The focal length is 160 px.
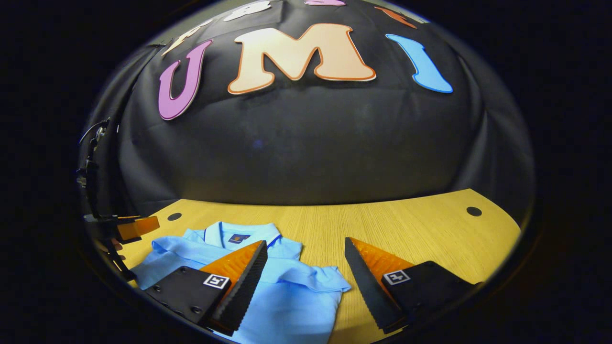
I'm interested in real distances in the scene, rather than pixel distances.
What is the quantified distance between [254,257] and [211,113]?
39.3cm

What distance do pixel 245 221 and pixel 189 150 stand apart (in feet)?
0.953

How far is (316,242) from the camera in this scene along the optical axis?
0.247 meters

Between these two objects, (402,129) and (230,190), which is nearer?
(402,129)

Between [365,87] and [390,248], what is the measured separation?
0.381 m

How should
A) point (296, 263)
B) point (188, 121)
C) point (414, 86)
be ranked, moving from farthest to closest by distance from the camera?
point (188, 121) → point (414, 86) → point (296, 263)

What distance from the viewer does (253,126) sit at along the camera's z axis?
12.85 inches

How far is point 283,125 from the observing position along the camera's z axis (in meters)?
0.324

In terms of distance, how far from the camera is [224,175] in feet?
1.237

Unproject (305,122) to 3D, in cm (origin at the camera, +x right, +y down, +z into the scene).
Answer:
(0.0, -13.6, 31.9)

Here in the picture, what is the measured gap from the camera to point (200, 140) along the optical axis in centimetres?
33.9

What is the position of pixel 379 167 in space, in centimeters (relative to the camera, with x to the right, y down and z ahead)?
(18.0, -2.4, 34.1)

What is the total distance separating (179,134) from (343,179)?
0.498 meters

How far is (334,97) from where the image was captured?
0.295 metres

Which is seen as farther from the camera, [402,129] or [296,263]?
[402,129]

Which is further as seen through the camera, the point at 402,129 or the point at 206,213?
the point at 206,213

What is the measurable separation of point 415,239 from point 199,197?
1.964 feet

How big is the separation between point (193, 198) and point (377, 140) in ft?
1.957

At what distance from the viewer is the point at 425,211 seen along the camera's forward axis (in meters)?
0.275

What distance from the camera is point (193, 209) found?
381 millimetres

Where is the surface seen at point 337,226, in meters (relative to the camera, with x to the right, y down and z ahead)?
(0.063, 0.113, 0.289)

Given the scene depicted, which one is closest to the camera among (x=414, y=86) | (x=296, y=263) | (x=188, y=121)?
(x=296, y=263)

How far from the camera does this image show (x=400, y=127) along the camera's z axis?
30.1cm
